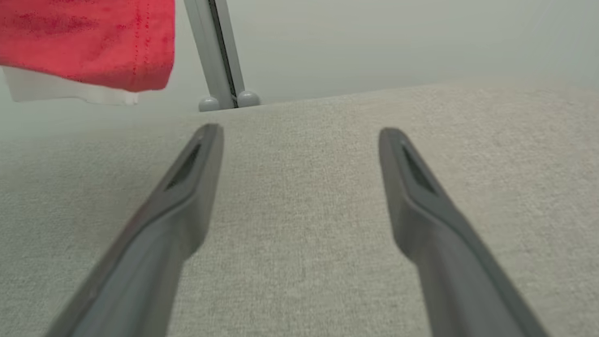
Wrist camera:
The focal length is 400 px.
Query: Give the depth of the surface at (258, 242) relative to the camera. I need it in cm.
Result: roughly 24.9 centimeters
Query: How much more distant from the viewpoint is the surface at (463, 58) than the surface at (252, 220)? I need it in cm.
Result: roughly 40.0 centimeters
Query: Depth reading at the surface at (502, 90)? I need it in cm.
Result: roughly 37.2 centimeters
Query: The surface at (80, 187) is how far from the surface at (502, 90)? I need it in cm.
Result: roughly 38.4 centimeters
